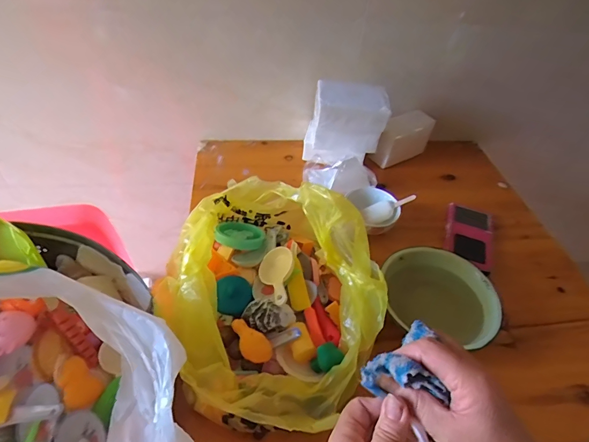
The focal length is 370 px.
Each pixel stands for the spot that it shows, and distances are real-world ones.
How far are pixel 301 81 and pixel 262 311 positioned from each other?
561 millimetres

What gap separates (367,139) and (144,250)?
2.386 feet

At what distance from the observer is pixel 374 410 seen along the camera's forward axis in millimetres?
319

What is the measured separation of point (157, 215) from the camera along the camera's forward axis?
1.031 m

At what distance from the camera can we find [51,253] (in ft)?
1.661

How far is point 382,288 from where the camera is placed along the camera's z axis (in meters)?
0.438

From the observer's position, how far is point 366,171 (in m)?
0.742

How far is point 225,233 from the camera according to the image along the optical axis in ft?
1.794

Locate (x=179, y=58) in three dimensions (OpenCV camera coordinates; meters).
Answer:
(-0.233, -0.330, 0.748)

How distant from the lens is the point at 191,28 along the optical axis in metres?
0.707

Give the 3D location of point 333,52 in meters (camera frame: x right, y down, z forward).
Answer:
(0.088, -0.376, 0.826)

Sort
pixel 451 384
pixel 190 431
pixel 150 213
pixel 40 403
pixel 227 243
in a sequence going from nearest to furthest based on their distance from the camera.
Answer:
1. pixel 451 384
2. pixel 40 403
3. pixel 190 431
4. pixel 227 243
5. pixel 150 213

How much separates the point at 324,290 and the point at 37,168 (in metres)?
0.768

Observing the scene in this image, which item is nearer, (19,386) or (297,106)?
(19,386)

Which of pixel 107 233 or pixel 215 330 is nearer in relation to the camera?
pixel 215 330

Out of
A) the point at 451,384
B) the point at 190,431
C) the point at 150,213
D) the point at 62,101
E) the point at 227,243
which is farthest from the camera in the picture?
the point at 150,213

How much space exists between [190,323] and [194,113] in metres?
0.550

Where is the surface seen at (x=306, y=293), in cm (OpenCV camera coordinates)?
(1.5, 9.6, 49.2)

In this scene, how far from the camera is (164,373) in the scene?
32.5 centimetres

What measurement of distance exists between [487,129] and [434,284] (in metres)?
0.519

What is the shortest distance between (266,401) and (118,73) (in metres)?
0.700

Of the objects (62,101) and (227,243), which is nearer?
(227,243)

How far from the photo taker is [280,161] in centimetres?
83.2
